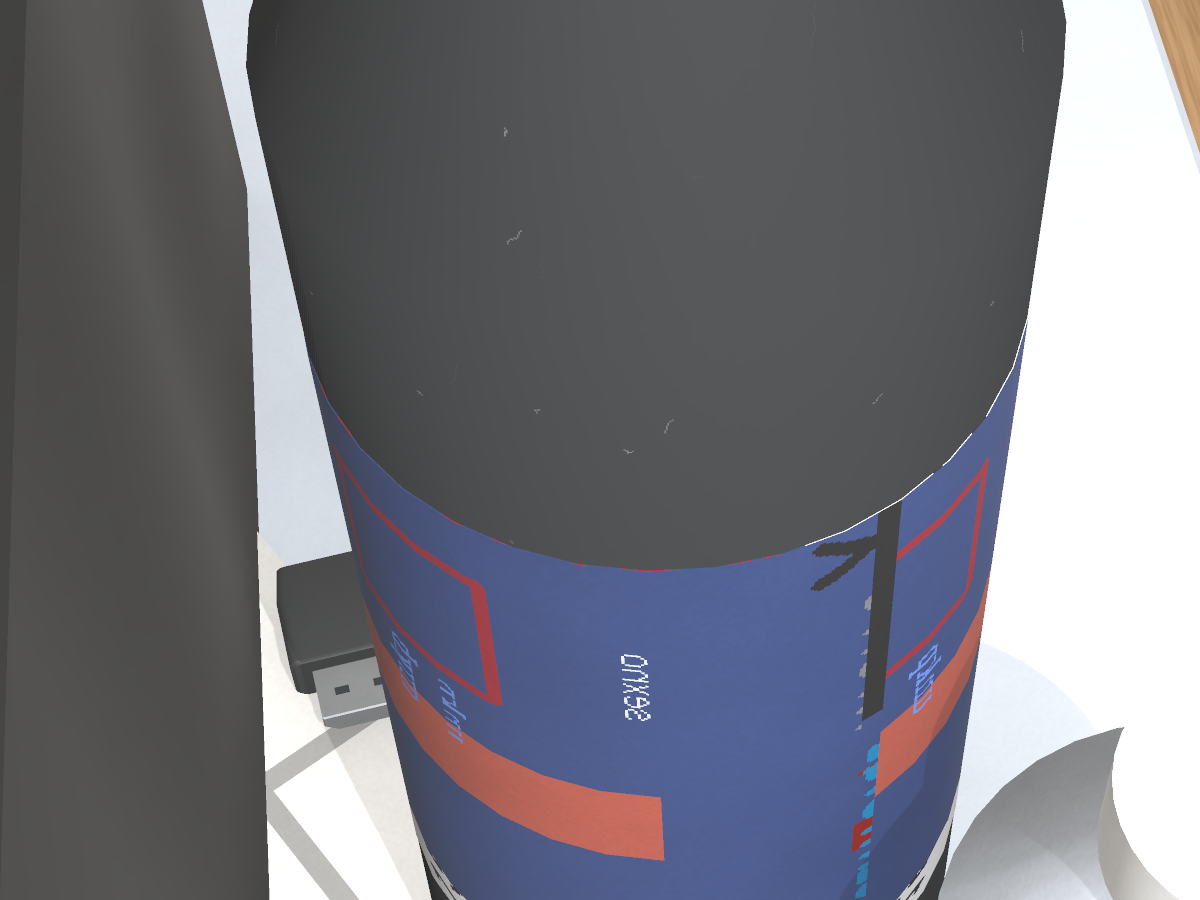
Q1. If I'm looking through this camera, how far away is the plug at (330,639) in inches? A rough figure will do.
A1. 16 inches

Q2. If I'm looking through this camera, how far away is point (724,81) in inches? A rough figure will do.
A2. 8 inches

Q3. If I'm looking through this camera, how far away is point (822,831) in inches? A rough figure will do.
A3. 12 inches

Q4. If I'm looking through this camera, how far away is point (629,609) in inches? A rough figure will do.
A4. 10 inches

